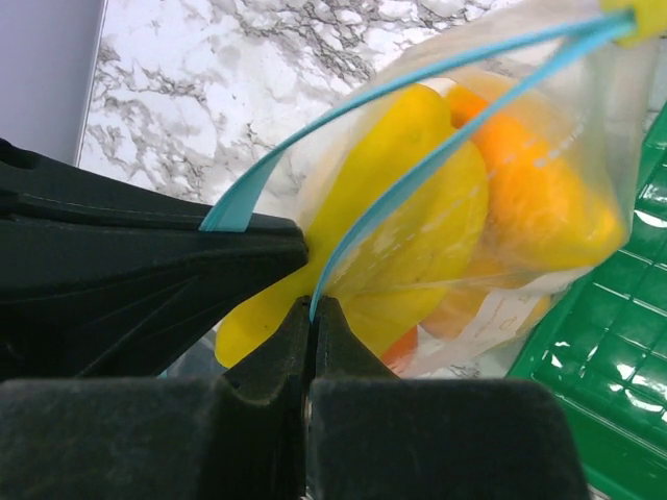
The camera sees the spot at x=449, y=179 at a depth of 5.7 inches.
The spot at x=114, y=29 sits 18.5 inches from the camera.
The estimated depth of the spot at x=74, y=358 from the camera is 4.0 inches.
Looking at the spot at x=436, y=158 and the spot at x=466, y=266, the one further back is the spot at x=466, y=266.
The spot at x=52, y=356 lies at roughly 3.9 inches from the camera.
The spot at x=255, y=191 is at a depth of 4.5 inches.
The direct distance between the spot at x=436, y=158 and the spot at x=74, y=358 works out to 4.7 inches.
